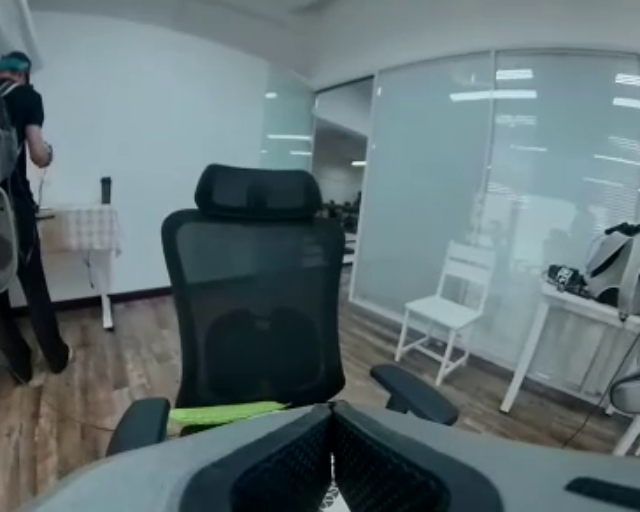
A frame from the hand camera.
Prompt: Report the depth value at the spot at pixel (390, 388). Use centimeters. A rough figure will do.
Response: 53 cm.

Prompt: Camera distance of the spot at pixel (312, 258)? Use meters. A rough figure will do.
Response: 0.77 m.

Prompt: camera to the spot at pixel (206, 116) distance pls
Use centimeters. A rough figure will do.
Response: 220 cm.

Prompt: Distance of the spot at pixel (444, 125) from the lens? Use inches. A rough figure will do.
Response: 75 in.

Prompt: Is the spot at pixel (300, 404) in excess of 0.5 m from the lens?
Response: Yes.

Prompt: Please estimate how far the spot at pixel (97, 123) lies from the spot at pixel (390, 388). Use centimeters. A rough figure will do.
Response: 256 cm.

